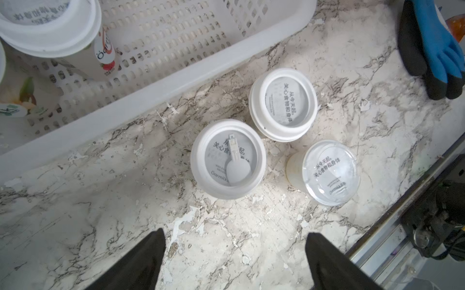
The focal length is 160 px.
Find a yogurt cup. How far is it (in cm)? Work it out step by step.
Pixel: (210, 153)
Opposite edges: (190, 159), (265, 159)
Apparent size = 265 − 190 = 75 px
Physical size ≈ 6.6 cm
Distance from the camera = focal length × physical size / apparent size = 160 × 6.6 / 75 = 14.1 cm
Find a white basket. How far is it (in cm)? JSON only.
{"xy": [165, 35], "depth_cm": 21.5}
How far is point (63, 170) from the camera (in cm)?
18.1
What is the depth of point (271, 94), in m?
0.163
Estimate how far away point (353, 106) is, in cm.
27.1
